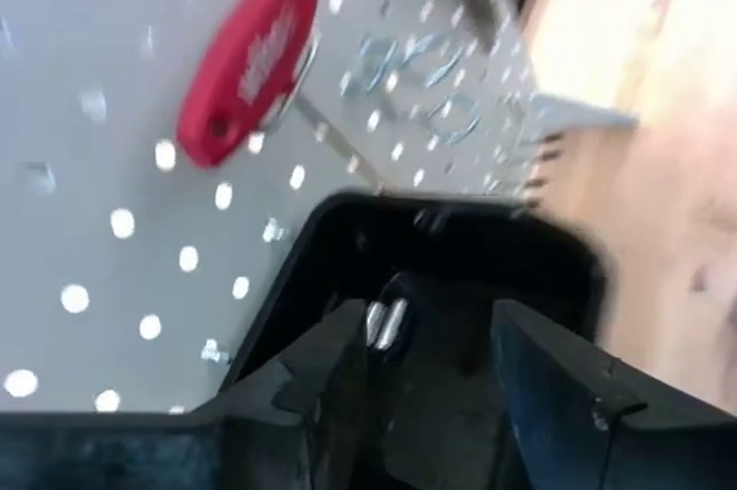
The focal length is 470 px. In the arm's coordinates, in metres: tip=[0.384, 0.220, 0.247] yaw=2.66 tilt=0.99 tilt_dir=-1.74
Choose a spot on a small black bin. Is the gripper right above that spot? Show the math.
Small black bin: at (433, 251)
Going straight down, the gripper lands at: (577, 456)
Error right in the image ≈ -0.019 m
Error up in the image ≈ 0.054 m
Image right, in the arm's axes = (cos(yaw), sin(yaw)) = (cos(2.66), sin(2.66)) = (-0.886, 0.463)
Image up, in the arm's axes = (-sin(yaw), cos(yaw)) = (-0.463, -0.886)
Move = error right * image right + error up * image up = -0.019 * (-0.886, 0.463) + 0.054 * (-0.463, -0.886) = (-0.008, -0.057) m
Goal = tip + move = (0.384, 0.220) + (-0.008, -0.057) = (0.376, 0.163) m
Distance to move = sqrt((-0.008)^2 + (-0.057)^2) = 0.058 m
Lined up (within 0.02 m)? 0.058 >= 0.02, so no
